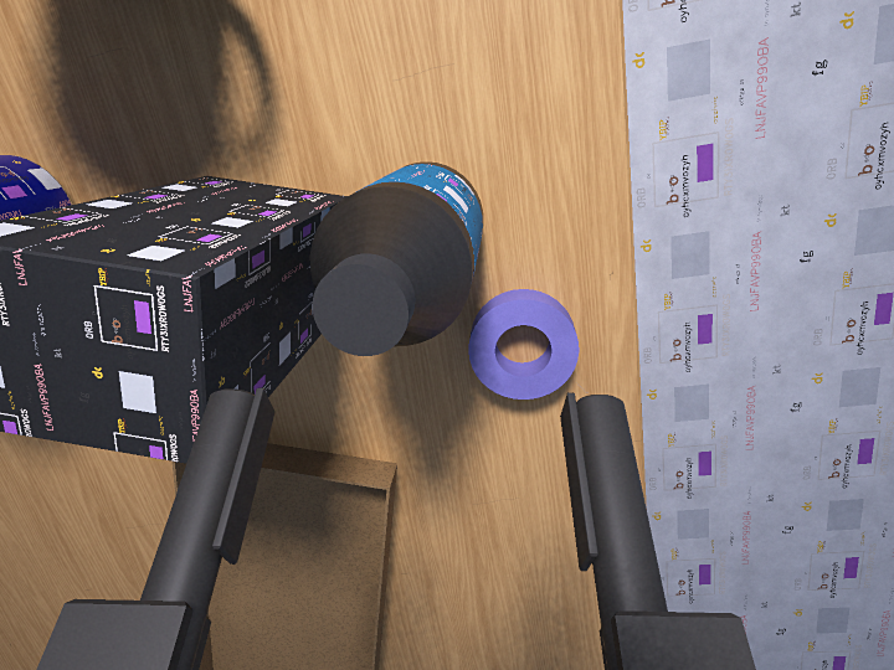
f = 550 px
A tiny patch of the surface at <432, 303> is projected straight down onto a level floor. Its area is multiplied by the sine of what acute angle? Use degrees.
32
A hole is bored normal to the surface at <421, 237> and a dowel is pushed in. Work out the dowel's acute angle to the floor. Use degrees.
32
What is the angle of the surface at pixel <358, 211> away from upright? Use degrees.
32
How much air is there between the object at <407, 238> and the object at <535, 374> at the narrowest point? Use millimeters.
27
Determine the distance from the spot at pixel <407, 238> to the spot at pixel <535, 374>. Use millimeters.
155
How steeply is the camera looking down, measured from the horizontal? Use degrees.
67
